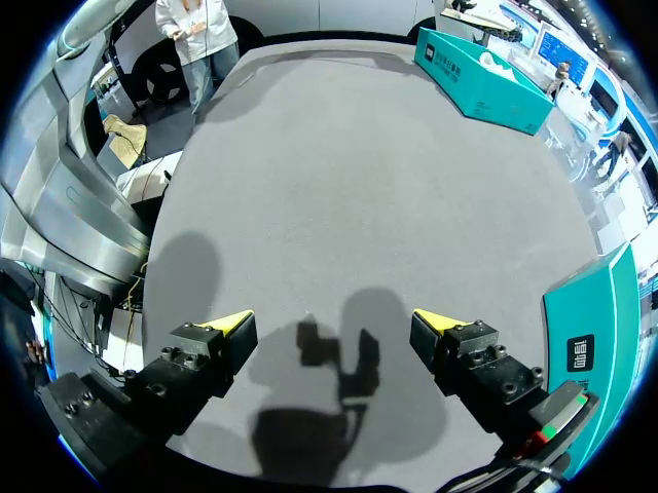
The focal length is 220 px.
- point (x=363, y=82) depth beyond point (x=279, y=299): 8 inches
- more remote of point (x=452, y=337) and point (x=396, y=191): point (x=396, y=191)
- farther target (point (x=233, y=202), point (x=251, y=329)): point (x=233, y=202)
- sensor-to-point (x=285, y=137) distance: 13 inches
